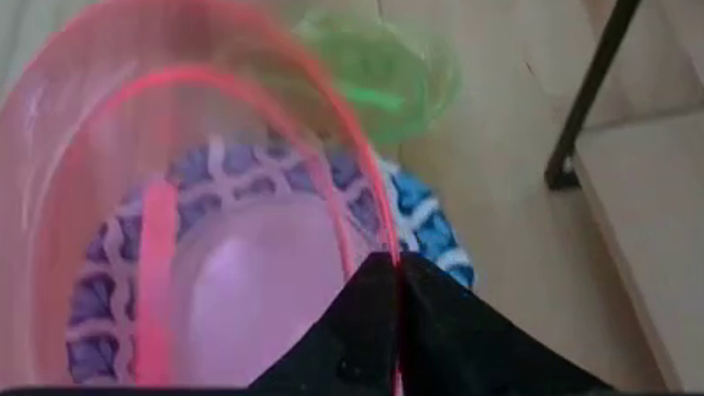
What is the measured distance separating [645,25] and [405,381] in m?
0.351

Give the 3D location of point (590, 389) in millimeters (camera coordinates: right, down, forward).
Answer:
(25, 20, 60)

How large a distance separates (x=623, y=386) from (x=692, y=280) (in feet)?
0.196

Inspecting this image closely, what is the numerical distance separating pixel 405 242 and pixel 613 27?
5.17 inches

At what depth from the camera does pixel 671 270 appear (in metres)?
0.247

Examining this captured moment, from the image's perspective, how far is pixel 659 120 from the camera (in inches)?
10.98

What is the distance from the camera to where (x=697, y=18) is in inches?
14.18

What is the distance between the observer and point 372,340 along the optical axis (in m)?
0.071

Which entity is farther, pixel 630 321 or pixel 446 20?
pixel 446 20

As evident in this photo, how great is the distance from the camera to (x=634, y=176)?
0.267 meters

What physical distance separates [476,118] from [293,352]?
289 millimetres

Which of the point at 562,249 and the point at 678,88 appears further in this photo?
the point at 678,88

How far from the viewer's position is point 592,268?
0.292 metres

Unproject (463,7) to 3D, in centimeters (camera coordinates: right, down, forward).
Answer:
(7.4, -12.7, 37.7)

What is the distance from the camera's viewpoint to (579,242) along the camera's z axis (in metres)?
0.299

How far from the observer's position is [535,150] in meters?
0.325

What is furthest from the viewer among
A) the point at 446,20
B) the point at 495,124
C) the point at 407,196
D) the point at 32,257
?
the point at 446,20
